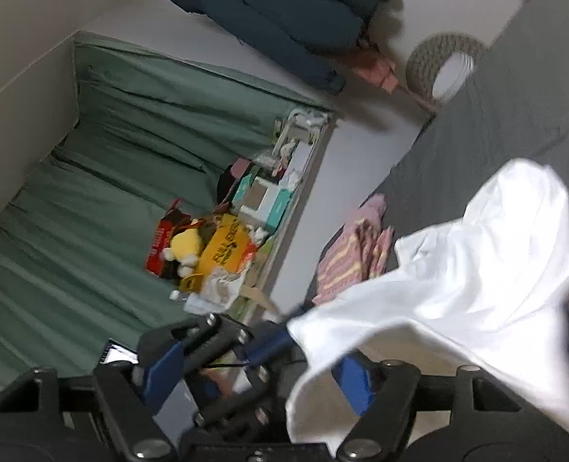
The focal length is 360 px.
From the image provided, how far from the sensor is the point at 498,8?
123.0 cm

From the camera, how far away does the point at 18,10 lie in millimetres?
994

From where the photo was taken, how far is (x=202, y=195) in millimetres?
1892

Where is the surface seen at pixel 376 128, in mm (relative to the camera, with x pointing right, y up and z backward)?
(456, 509, -1669)

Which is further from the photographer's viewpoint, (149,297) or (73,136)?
(73,136)

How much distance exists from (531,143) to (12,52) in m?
1.806

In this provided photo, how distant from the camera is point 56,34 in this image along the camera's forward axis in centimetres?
131.8

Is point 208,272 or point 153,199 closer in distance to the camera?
point 208,272

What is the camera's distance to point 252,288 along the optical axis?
102.6 centimetres

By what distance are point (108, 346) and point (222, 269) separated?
563 millimetres

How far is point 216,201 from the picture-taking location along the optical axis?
6.285 feet

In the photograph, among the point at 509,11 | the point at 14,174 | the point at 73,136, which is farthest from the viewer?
the point at 73,136

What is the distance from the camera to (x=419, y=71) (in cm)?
160.7

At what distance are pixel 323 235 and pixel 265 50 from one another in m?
0.791

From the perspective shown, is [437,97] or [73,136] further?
[73,136]

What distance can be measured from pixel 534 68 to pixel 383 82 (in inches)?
45.15

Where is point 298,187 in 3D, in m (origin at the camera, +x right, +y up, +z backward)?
(0.052, 0.154, -1.266)

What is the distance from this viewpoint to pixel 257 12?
126.5cm

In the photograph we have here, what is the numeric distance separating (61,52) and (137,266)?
1.211 metres

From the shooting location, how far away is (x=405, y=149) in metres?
1.651

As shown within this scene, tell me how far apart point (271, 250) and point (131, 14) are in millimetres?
1634

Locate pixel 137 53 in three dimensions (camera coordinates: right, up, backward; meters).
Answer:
(-0.681, 0.872, -1.465)

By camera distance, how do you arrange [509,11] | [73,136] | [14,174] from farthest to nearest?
[73,136]
[14,174]
[509,11]
